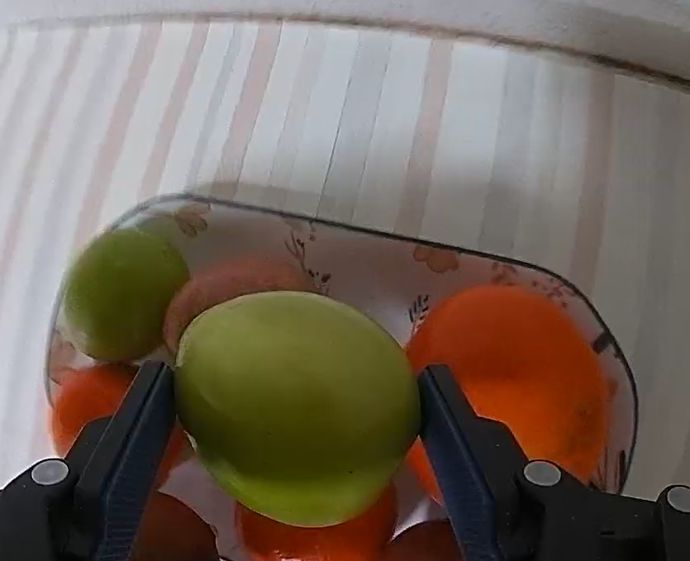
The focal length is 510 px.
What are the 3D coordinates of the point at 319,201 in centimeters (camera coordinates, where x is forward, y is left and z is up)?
(24.5, 1.2, 3.8)

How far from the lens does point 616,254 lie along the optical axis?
216 mm

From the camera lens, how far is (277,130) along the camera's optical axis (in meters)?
0.252

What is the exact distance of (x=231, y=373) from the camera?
0.311ft

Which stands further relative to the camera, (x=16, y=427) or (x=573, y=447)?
(x=16, y=427)

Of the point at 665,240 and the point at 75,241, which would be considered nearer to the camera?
the point at 665,240

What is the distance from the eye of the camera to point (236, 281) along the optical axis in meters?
0.182

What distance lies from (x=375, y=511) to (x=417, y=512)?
0.047m

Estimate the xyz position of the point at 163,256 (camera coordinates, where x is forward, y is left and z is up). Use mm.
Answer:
(209, 77, 10)

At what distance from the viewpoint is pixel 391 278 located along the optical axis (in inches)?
8.60

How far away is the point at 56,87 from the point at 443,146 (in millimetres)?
252

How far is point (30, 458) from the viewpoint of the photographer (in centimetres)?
26.3

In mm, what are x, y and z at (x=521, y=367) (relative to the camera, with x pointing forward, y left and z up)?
(147, -53, -26)

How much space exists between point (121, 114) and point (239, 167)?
0.089m

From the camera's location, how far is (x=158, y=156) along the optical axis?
0.264m

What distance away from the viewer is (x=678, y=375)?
0.205 meters

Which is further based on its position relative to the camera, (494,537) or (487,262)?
(487,262)

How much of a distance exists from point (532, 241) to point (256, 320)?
163 millimetres

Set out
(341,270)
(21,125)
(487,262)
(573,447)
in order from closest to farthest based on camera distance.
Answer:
1. (573,447)
2. (487,262)
3. (341,270)
4. (21,125)

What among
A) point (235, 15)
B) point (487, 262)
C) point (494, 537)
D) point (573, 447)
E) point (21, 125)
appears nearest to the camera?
point (494, 537)

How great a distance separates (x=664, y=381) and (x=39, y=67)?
42.5cm

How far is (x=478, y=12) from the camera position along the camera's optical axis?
8.57 inches

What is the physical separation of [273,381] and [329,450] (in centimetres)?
1.7
